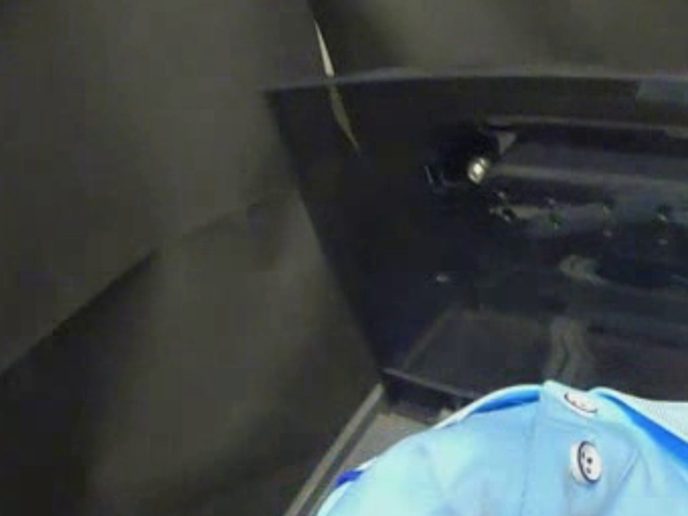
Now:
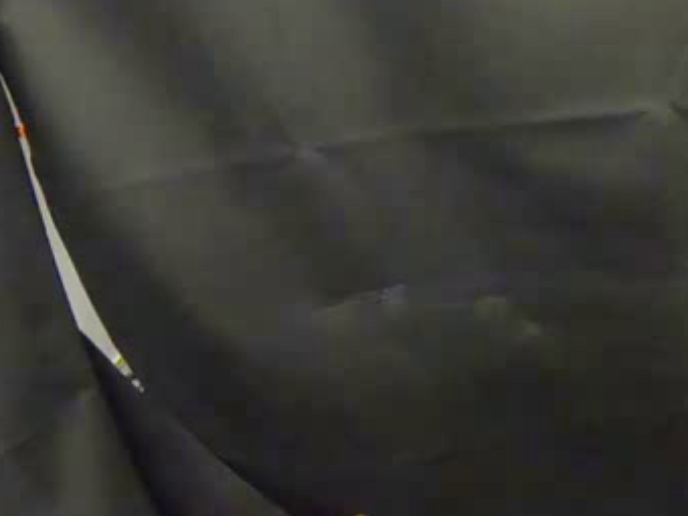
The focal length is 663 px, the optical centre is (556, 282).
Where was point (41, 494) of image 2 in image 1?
[267, 248]
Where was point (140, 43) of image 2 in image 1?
out of view
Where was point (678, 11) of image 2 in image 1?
out of view
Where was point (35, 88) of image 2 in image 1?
out of view
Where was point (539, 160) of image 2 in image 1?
out of view
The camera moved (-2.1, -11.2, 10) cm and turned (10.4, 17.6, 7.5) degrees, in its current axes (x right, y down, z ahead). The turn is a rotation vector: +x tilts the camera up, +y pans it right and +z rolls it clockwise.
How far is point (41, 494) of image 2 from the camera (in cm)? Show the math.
Match in image 1: (267, 248)
Lens distortion: too large to triangulate
Depth ≈ 48.0 cm
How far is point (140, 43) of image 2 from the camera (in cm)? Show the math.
Match in image 1: out of view, so can't triangulate
Depth ≈ 47.2 cm
